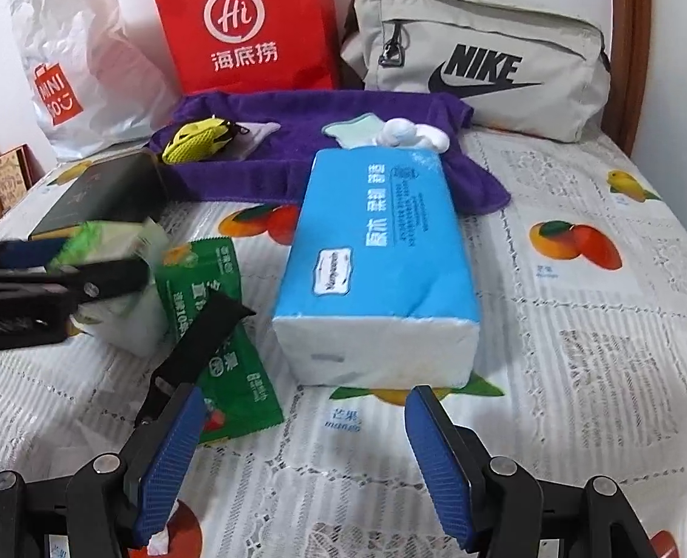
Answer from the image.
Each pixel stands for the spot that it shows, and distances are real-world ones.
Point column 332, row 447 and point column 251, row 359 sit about 6 centimeters from each other.
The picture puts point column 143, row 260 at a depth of 16 centimeters.
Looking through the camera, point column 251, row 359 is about 19 centimeters away.
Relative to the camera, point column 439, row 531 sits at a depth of 13 centimeters.
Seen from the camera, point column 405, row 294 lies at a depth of 15 centimeters.
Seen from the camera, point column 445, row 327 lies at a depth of 15 centimeters.
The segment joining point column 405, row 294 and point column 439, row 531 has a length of 10 centimeters.
